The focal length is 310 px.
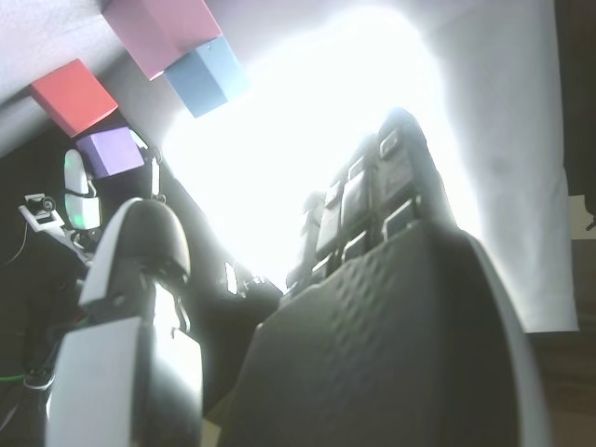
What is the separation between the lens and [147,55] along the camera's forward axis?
271mm

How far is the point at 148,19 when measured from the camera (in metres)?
0.244

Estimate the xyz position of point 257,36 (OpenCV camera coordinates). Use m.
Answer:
(-0.080, -0.264, 0.401)

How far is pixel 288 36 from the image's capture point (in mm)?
392

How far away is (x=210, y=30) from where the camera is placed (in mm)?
279

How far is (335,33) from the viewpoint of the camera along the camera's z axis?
0.376m

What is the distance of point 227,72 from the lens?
0.948ft

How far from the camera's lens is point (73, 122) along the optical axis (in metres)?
0.343

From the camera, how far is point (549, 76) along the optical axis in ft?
1.143

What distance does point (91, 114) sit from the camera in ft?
1.151
